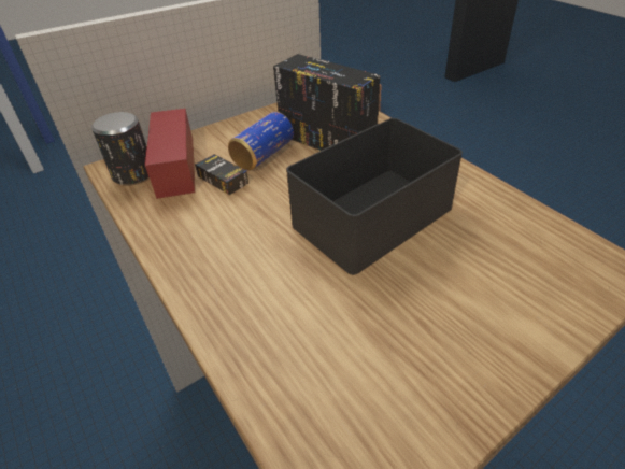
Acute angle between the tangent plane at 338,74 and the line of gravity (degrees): 90
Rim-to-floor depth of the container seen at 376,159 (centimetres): 10.7
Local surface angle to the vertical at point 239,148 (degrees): 1
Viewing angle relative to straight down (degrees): 48
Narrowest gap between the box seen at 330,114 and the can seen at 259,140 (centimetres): 1.1
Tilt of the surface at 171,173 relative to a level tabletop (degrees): 90
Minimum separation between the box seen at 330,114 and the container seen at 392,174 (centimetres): 5.4
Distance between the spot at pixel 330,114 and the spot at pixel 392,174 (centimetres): 15.7
